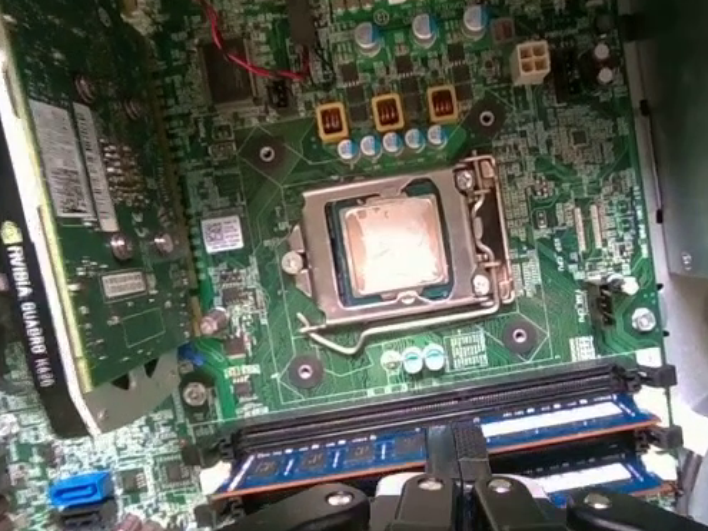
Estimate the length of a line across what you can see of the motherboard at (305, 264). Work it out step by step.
Physical size: about 18.2 cm
Edges: (32, 264), (652, 264)
Size in the image = 652 - 32 = 620 px
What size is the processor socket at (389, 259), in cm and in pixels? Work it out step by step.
Physical size: about 7.3 cm
Edges: (294, 279), (505, 236)
Size in the image = sqrt((505 - 294)^2 + (279 - 236)^2) = 215 px
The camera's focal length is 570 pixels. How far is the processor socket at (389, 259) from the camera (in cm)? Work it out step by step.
Distance from the camera = focal length * physical size / size in the image = 570 * 7.3 / 215 = 19.4 cm
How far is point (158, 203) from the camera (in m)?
0.17
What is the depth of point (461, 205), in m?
0.19
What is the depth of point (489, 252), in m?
0.19
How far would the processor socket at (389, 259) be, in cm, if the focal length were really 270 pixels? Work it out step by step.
Distance from the camera = focal length * physical size / size in the image = 270 * 7.3 / 215 = 9.2 cm
